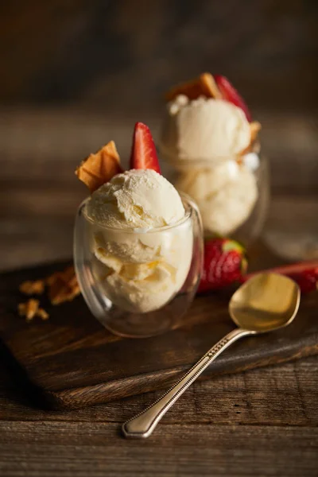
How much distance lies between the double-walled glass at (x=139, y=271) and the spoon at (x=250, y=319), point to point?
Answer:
approximately 8.0 cm
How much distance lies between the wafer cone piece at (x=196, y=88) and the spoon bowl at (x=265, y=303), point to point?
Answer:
approximately 16.4 cm
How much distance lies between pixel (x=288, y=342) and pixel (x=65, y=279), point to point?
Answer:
approximately 15.5 cm
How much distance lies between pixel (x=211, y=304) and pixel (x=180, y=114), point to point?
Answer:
approximately 13.3 cm
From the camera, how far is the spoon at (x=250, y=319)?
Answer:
approximately 59.5 cm
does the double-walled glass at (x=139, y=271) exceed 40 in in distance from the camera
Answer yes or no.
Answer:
no
